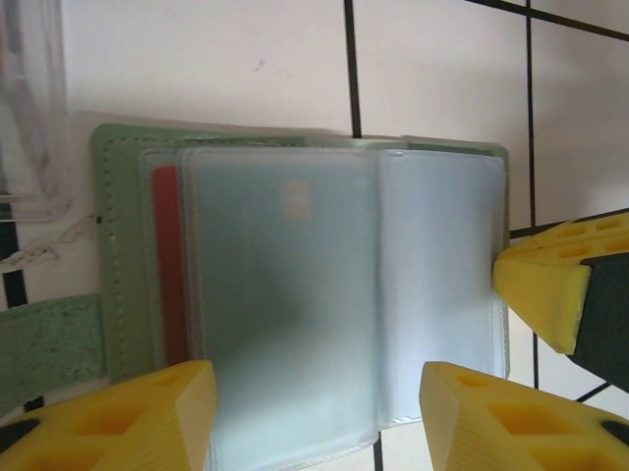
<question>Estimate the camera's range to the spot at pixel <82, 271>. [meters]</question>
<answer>About 0.095m.</answer>
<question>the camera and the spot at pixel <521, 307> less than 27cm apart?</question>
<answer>Yes.</answer>
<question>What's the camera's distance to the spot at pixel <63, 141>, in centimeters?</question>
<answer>About 9.1cm.</answer>
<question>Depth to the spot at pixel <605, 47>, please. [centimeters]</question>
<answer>About 20.7cm.</answer>
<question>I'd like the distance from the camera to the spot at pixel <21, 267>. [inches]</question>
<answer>About 3.5in.</answer>
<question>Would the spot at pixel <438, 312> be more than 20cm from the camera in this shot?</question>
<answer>No.</answer>
